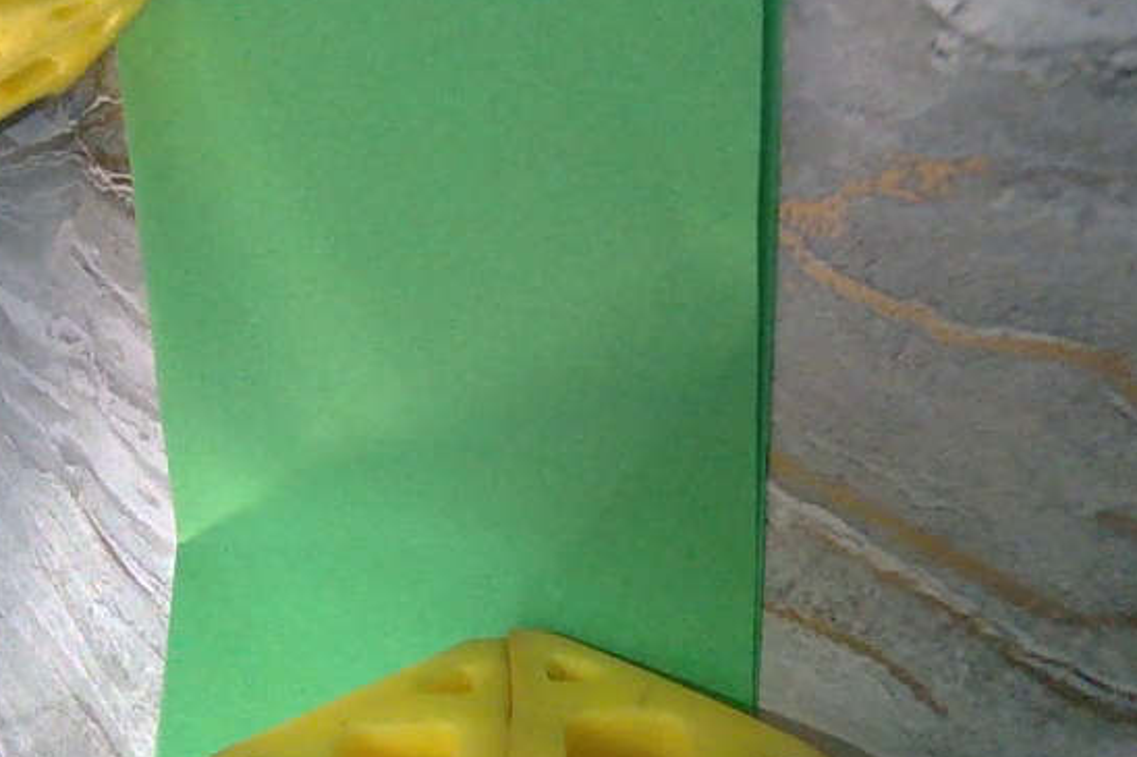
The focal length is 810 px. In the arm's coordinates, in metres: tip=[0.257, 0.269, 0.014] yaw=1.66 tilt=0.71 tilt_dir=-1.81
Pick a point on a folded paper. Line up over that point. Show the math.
Folded paper: pixel (459, 287)
Spot straight below the gripper: (522, 668)
Gap right in the image ~ -0.007 m
Gap up in the image ~ 0.045 m
Image right, in the arm's axes = (cos(yaw), sin(yaw)) = (cos(1.66), sin(1.66)) = (-0.089, 0.996)
Image up, in the arm's axes = (-sin(yaw), cos(yaw)) = (-0.996, -0.089)
Move = gap right * image right + gap up * image up = -0.007 * (-0.089, 0.996) + 0.045 * (-0.996, -0.089) = (-0.044, -0.011) m
Goal = tip + move = (0.257, 0.269) + (-0.044, -0.011) = (0.213, 0.258) m
Distance to move = sqrt((-0.044)**2 + (-0.011)**2) = 0.045 m
Lined up before moving (within 0.02 m)? 0.045 >= 0.02, so no
